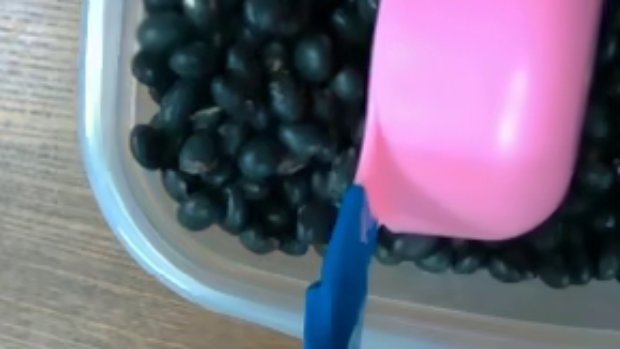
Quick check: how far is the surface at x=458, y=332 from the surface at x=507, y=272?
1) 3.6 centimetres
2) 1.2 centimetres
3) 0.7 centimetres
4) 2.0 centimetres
1)

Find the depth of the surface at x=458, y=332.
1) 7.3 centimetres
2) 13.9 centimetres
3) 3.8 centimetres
2)

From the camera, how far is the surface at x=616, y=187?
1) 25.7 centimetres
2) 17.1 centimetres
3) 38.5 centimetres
2)

